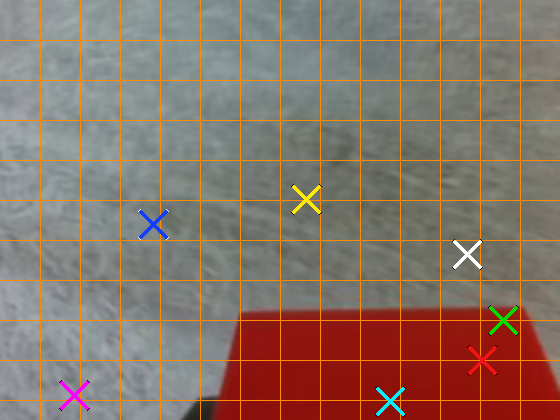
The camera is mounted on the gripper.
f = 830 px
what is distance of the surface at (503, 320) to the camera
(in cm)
10.4
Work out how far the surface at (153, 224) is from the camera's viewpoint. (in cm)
20.0
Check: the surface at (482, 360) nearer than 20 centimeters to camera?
Yes.
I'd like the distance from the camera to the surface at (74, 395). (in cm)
21.3
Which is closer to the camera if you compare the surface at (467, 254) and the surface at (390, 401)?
surface at (390, 401)
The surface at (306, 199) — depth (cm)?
20.1
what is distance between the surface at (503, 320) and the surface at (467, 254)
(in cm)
10.6
